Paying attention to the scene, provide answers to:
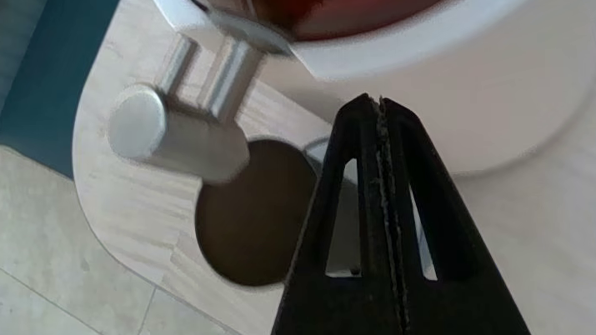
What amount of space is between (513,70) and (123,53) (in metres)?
0.437

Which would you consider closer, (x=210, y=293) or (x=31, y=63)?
(x=210, y=293)

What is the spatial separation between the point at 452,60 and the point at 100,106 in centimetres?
45.2

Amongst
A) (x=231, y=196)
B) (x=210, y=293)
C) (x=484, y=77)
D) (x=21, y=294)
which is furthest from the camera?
(x=21, y=294)

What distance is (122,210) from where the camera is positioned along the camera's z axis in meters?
0.521

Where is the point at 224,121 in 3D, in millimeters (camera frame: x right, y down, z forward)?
(-26, -17, 197)

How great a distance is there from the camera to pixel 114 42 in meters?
0.560

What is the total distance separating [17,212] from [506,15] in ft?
6.687

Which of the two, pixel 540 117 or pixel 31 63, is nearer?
pixel 540 117

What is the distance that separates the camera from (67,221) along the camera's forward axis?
1.786m

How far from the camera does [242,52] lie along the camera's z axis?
194 mm

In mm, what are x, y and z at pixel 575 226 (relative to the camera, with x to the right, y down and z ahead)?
(179, 38, 341)

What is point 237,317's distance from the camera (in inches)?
17.46

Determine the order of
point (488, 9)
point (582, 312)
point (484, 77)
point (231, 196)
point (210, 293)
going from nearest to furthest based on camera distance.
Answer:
point (488, 9)
point (484, 77)
point (231, 196)
point (582, 312)
point (210, 293)

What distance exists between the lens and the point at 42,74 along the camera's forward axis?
3.532 feet

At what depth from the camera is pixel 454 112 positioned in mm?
239

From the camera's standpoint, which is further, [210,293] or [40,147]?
[40,147]

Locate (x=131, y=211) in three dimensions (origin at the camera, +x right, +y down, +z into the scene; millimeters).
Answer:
(-155, 40, 516)

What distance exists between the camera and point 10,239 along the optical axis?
1.910m

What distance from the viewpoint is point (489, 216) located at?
0.369 meters

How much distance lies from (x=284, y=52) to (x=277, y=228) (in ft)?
0.336

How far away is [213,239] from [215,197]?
0.021m

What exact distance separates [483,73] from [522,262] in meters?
0.197
